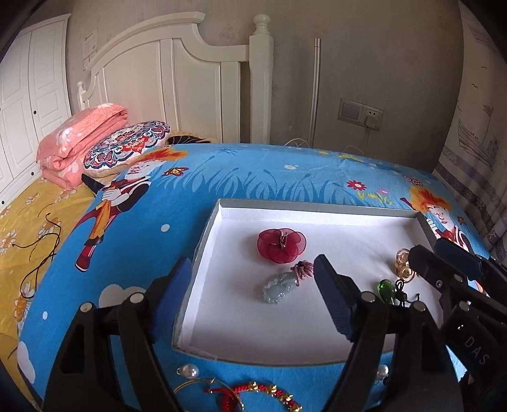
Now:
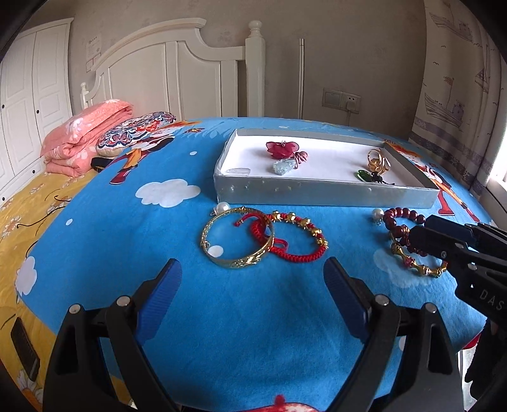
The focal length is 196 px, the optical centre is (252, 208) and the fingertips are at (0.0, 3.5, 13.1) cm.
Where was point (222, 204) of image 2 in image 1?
[190, 367]
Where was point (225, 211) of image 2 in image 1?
[193, 377]
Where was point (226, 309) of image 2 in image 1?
out of view
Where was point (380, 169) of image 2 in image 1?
[407, 276]
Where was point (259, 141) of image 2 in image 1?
[250, 222]
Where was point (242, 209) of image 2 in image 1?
[212, 382]
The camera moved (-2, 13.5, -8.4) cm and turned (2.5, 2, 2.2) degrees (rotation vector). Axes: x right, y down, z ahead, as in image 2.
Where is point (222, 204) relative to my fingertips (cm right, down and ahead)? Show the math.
Same point in image 1: (190, 367)
Lens distortion: too large to triangulate
Depth ≈ 18.2 cm
Right of the camera = (x − centre x) × depth ÷ focal length = (222 − 252) × 18.2 ÷ 196 = -2.8 cm
Down from the camera = (y − centre y) × depth ÷ focal length = (204 − 208) × 18.2 ÷ 196 = -0.4 cm
From the fingertips = (right, down, depth) − fingertips = (-2.8, -0.4, 18.2) − (0.0, 3.5, 13.1) = (-2.8, -3.9, 5.1) cm
Is that point where the fingertips would close? no
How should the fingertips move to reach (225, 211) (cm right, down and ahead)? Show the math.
Same point in image 1: (193, 377)
Lens distortion: too large to triangulate
Depth ≈ 18.0 cm
Right of the camera = (x − centre x) × depth ÷ focal length = (225 − 252) × 18.0 ÷ 196 = -2.5 cm
Down from the camera = (y − centre y) × depth ÷ focal length = (211 − 208) × 18.0 ÷ 196 = 0.3 cm
From the fingertips = (right, down, depth) − fingertips = (-2.5, 0.3, 18.0) − (0.0, 3.5, 13.1) = (-2.5, -3.2, 4.9) cm
Is that point where the fingertips would close? no
